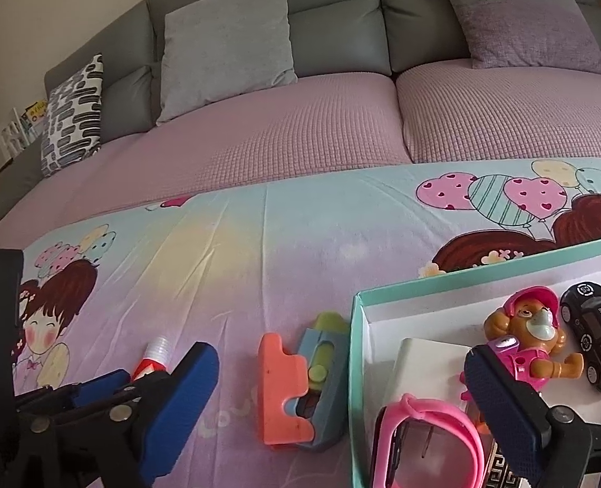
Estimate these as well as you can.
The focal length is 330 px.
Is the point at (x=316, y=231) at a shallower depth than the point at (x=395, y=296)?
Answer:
no
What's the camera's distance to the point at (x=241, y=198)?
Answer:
It's roughly 358 millimeters from the lens.
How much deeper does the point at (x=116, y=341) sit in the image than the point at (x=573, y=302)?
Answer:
Depth difference is 115 millimeters.
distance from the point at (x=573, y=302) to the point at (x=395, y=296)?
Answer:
About 110 millimeters, straight-line.
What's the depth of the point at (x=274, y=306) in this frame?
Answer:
Estimated at 230 millimeters.
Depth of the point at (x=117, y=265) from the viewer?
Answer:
Roughly 333 millimeters from the viewpoint.
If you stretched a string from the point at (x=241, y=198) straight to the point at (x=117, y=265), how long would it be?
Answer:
roughly 166 millimeters
